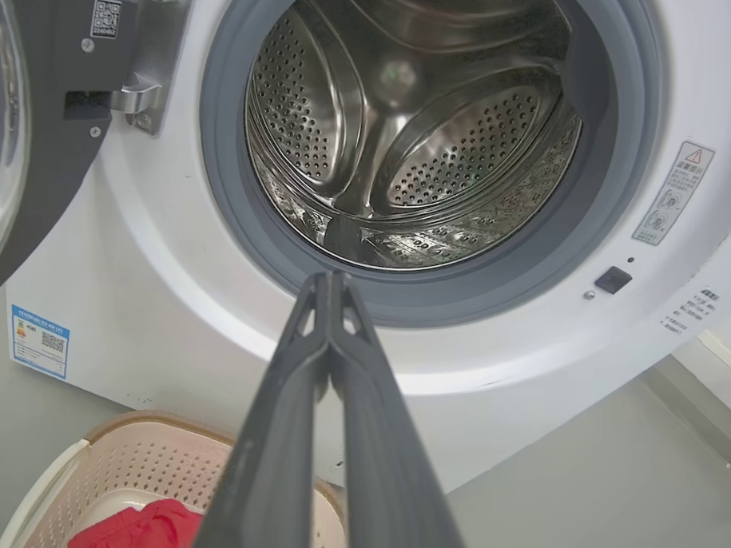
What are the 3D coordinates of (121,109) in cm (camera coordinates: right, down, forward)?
(-17.1, -11.6, 25.9)

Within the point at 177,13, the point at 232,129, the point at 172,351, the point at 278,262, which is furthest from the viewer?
the point at 172,351

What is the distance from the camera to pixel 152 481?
0.453m

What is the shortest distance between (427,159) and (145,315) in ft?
1.724

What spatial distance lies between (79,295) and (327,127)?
0.465 m

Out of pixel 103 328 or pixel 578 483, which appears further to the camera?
pixel 578 483

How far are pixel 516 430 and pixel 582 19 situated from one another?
409mm

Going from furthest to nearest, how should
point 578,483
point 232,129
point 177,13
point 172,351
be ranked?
1. point 578,483
2. point 172,351
3. point 232,129
4. point 177,13

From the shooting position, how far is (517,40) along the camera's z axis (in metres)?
0.590

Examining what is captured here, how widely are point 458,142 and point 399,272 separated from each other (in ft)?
1.153

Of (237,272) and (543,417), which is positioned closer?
(237,272)

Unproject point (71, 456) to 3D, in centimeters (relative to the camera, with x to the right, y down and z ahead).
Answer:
(-26.1, 16.3, 33.0)

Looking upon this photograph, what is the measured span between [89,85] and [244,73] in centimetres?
10.2

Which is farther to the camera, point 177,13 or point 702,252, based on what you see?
point 702,252

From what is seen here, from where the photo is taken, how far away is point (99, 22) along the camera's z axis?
7.91 inches

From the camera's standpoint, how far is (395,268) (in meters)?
0.456

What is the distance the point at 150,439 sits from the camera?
41.4 cm

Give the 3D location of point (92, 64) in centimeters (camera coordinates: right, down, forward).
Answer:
(-16.1, -12.4, 21.3)

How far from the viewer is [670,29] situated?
24.9 centimetres

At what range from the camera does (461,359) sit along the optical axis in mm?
435

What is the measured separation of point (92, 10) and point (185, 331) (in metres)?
0.299

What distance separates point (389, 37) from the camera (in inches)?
23.00

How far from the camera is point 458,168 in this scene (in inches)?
28.31
